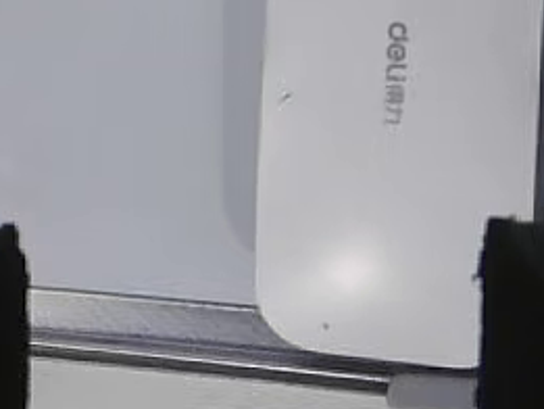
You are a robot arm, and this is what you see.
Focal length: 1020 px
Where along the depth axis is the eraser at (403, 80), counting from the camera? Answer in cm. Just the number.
23.2
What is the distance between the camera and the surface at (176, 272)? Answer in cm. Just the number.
27.9
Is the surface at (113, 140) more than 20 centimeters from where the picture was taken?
yes
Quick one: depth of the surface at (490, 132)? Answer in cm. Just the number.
22.9
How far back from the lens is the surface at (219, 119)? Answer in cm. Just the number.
27.3
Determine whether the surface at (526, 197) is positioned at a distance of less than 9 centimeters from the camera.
no
